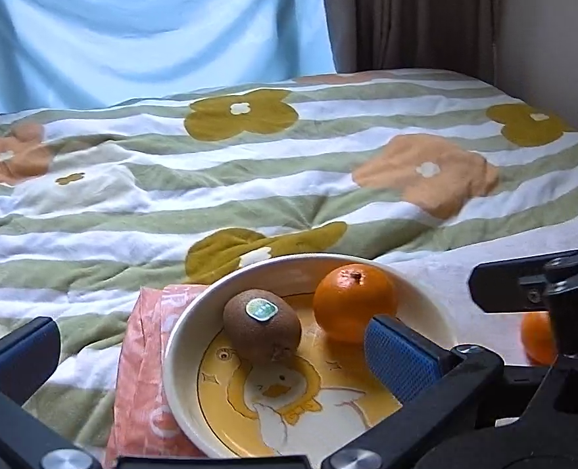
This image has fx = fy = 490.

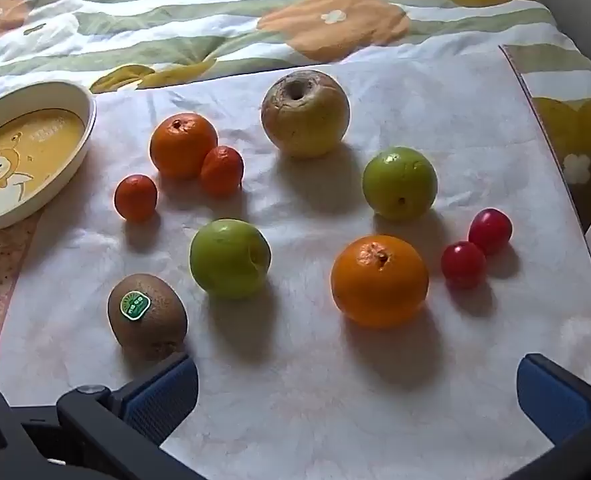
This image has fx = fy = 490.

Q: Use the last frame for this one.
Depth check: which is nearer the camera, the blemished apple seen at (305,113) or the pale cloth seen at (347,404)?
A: pale cloth
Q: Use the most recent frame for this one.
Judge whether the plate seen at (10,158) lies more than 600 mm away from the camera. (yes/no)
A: no
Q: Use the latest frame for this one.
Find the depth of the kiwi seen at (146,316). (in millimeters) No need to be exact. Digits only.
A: 300
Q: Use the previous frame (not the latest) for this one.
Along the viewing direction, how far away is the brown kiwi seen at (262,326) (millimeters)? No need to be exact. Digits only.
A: 327
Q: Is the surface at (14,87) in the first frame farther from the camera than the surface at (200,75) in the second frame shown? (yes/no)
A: yes
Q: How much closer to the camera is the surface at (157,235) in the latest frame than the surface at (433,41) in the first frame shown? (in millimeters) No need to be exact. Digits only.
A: 1113
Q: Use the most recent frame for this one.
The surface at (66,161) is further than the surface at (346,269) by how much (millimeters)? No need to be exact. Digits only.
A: 89
